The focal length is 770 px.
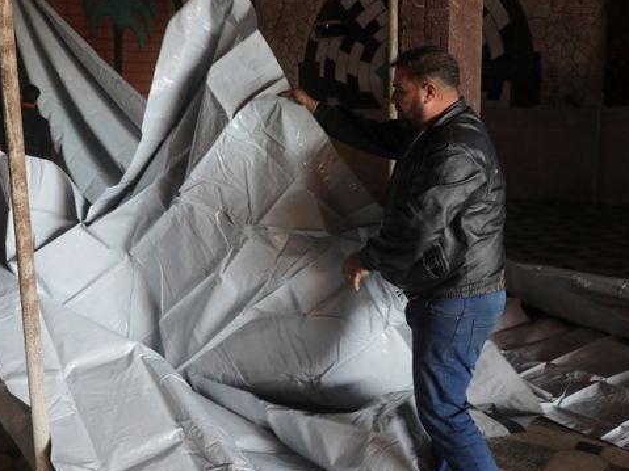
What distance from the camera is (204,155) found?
2.51m

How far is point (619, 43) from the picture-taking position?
7314mm

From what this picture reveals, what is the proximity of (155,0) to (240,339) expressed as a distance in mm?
6243

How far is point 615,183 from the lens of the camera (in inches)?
301

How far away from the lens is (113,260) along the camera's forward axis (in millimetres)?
2608

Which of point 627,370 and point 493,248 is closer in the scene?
point 493,248

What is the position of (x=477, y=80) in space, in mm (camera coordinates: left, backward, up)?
(-621, -3017, 595)

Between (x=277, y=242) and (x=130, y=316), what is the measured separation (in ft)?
1.93

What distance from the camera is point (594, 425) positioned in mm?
2762

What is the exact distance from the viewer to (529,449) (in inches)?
103

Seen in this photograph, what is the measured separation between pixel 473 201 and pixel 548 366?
5.16 feet

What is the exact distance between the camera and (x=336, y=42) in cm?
874

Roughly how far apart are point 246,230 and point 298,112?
16.5 inches

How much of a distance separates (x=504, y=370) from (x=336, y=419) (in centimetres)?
79

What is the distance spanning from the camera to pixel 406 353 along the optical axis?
2.48 m

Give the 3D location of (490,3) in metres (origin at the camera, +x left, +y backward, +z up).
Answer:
(-1.75, -7.85, 2.32)

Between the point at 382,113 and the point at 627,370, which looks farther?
the point at 382,113

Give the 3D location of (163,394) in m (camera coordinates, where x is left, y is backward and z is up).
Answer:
(0.44, -2.19, -0.46)

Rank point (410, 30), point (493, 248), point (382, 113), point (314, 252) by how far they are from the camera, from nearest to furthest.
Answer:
point (493, 248) → point (314, 252) → point (410, 30) → point (382, 113)

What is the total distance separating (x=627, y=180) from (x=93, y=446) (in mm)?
6712

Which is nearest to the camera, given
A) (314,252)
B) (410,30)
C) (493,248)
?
(493,248)

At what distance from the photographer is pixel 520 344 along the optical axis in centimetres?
349
